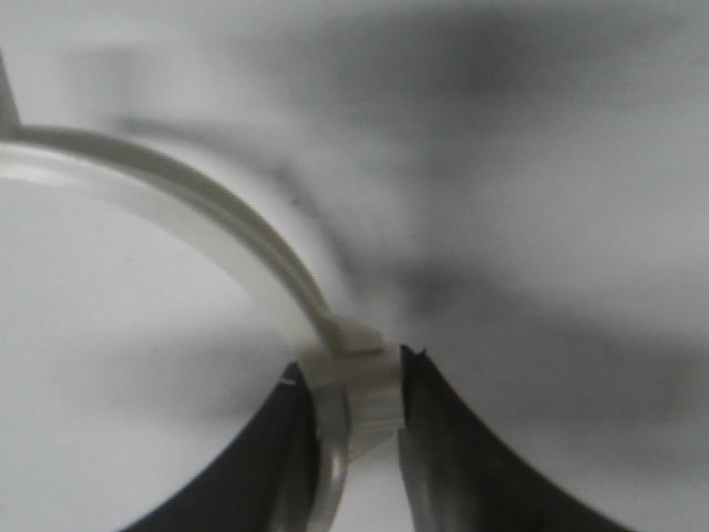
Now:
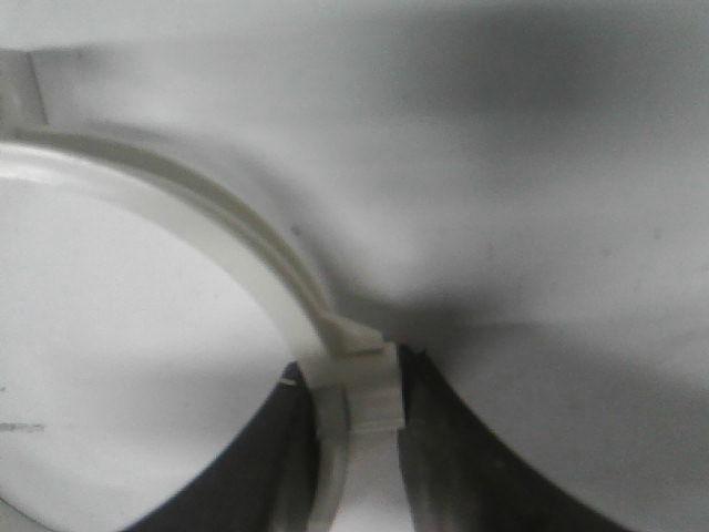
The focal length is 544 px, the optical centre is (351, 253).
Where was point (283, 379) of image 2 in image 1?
on the gripper
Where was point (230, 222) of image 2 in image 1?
moved
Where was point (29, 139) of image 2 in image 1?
moved
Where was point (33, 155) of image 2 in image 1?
moved
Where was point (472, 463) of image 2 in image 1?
on the gripper
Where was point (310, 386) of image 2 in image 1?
on the gripper
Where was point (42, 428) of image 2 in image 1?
out of view
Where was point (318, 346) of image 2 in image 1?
moved
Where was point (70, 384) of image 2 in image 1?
out of view
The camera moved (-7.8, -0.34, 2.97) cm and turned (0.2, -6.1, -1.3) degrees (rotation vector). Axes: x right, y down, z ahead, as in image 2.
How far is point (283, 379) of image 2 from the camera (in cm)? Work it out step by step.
Match in image 1: it moves with the camera, so can't triangulate
Depth by eye: about 10.4 cm
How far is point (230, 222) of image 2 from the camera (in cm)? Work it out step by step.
Match in image 1: it moved, so can't triangulate
Depth by eye: about 10.5 cm
